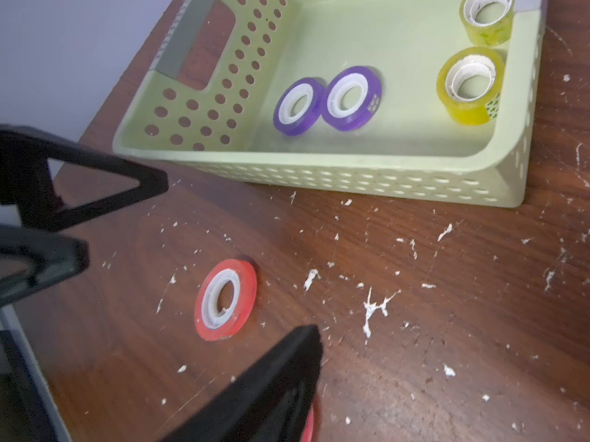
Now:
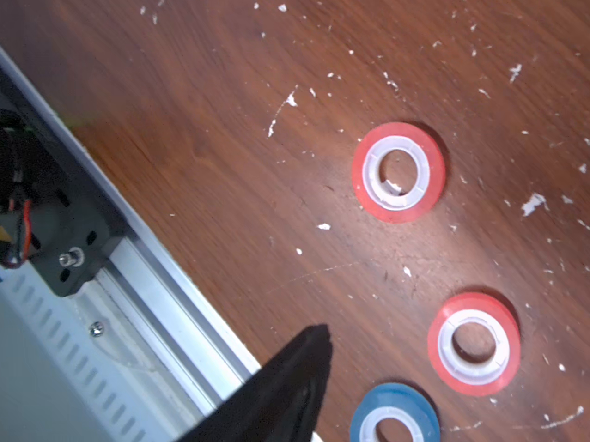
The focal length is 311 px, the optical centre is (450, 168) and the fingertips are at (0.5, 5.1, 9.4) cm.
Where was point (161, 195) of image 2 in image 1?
[84, 398]
